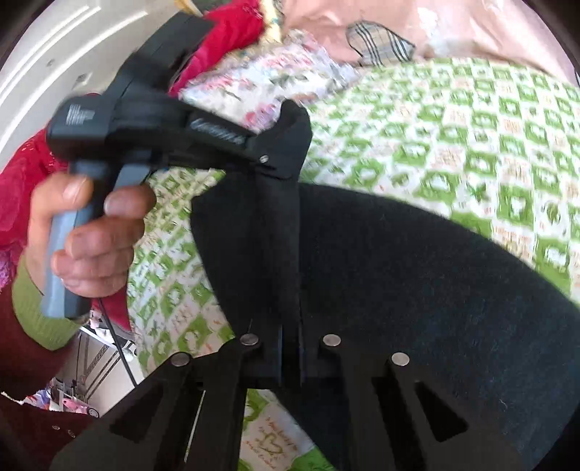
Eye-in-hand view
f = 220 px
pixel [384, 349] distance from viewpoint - 10cm
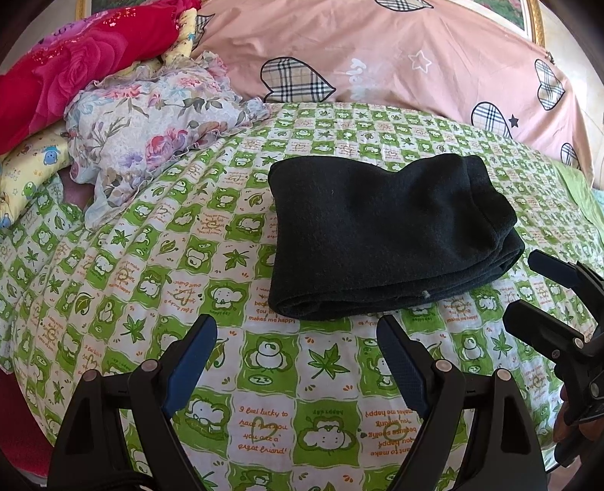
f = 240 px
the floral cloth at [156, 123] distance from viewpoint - 31cm
